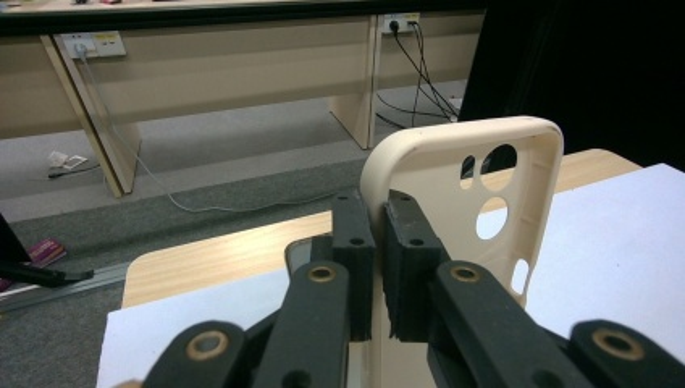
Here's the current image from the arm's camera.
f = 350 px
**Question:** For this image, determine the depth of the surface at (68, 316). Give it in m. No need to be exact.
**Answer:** 1.13 metres, roughly.

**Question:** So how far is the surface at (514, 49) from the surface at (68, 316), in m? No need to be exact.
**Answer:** The distance is about 1.83 metres.

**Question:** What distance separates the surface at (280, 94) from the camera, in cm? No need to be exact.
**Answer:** That's 161 centimetres.

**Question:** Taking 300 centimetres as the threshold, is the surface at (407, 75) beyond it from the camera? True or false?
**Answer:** false

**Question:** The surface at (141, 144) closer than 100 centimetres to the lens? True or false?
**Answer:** false

